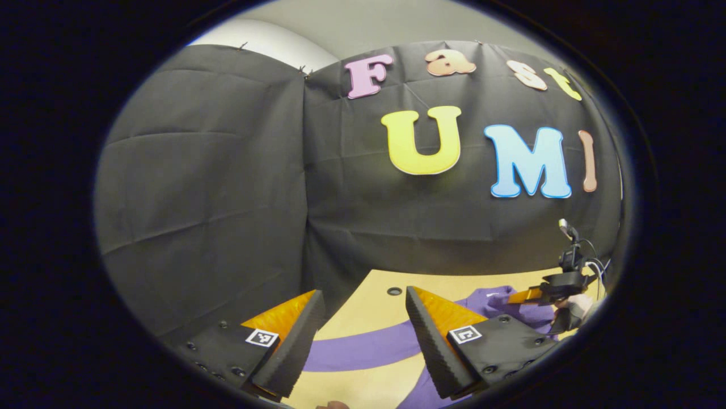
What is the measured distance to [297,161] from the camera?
1068 millimetres

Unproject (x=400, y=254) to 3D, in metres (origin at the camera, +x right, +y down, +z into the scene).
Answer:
(0.177, 0.245, 0.830)

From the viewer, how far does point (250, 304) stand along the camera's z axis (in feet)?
2.036

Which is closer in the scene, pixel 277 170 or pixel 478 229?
pixel 478 229

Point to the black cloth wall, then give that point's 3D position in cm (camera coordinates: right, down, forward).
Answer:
[227,187], at (-60.3, -10.7, 63.5)

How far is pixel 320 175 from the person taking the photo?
105.8 cm

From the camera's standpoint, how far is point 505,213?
565 millimetres

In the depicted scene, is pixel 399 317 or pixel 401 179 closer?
pixel 399 317

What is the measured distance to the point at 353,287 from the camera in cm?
98.5

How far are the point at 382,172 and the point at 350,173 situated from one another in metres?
0.185

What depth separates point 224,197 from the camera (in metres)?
0.623

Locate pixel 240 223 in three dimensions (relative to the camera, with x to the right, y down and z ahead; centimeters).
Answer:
(-55.6, 7.5, 68.3)

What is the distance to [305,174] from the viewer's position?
44.48 inches

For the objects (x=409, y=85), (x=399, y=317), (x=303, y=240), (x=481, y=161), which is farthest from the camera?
(x=303, y=240)

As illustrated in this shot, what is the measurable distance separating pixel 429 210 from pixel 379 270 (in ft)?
1.361

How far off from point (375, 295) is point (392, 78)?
1.259m

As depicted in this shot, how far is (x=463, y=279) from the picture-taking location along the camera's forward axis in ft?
2.217

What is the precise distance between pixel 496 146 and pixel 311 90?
1.301 m
